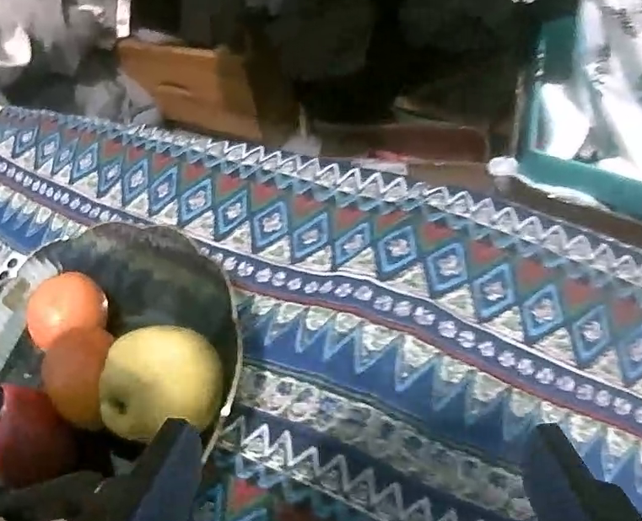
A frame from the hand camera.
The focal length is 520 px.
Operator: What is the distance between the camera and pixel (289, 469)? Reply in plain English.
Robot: The distance from the camera to pixel (289, 469) is 0.272 metres.
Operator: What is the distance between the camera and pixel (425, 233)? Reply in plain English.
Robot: The distance from the camera to pixel (425, 233) is 0.352 metres.
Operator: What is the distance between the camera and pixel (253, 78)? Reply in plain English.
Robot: The distance from the camera to pixel (253, 78) is 0.840 metres.
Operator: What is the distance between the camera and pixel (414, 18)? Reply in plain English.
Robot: The distance from the camera to pixel (414, 18) is 0.587 metres.
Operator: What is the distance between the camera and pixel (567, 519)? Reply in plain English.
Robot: The distance from the camera to pixel (567, 519) is 0.079 metres.
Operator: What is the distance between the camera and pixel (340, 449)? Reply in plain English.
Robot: The distance from the camera to pixel (340, 449) is 0.273 metres.
